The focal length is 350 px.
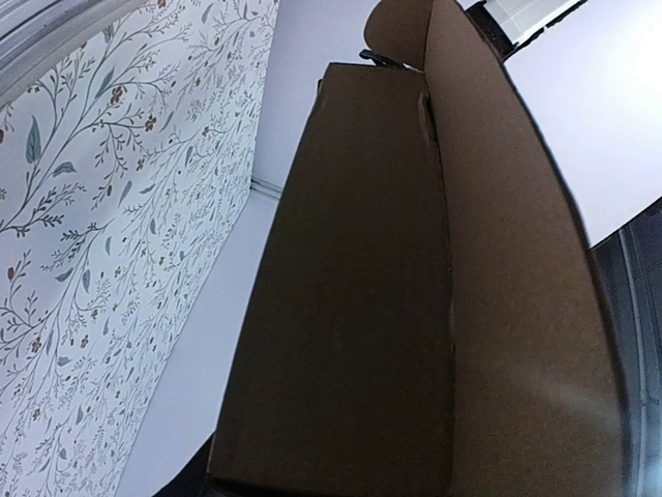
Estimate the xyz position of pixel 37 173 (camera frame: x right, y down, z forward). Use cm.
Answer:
(-20.8, -5.1, 18.5)

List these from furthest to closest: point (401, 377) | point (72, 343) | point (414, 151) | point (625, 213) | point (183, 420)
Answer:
point (625, 213) → point (183, 420) → point (72, 343) → point (414, 151) → point (401, 377)

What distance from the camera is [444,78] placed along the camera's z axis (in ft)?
0.371

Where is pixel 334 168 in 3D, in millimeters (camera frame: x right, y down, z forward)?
(1, -24, 105)

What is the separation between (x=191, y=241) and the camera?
24.59 inches

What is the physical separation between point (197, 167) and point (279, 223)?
470 mm

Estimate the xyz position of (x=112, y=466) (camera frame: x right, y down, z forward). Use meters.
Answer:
(-0.423, 0.422, 0.494)

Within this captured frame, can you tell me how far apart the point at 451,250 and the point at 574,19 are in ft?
2.083

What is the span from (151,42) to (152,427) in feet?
2.427

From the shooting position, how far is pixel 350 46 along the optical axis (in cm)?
58.4

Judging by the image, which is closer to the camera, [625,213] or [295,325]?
[295,325]

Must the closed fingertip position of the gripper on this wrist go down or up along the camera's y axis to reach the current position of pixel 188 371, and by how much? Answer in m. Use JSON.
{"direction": "down", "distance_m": 0.232}

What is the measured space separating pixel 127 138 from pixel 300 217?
0.944 feet

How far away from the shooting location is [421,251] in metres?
0.087

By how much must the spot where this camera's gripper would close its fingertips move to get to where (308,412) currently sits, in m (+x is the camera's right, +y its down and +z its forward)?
(-0.006, -0.020, -0.029)

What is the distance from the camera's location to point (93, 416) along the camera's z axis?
0.385 meters

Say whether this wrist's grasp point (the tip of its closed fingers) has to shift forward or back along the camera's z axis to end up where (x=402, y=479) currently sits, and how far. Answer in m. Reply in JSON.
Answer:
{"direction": "back", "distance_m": 0.036}

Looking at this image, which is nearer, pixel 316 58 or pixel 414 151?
pixel 414 151

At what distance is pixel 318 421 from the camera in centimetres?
6.3

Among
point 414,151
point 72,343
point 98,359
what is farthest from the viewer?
point 98,359

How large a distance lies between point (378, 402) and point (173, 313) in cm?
68.4

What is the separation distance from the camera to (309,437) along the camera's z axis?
6.1 cm

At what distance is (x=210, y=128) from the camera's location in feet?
1.617

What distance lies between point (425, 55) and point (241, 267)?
80.4 centimetres

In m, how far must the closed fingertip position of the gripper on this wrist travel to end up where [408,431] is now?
0.037

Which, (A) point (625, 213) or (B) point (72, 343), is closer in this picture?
(B) point (72, 343)

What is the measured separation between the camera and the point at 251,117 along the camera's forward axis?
26.51 inches
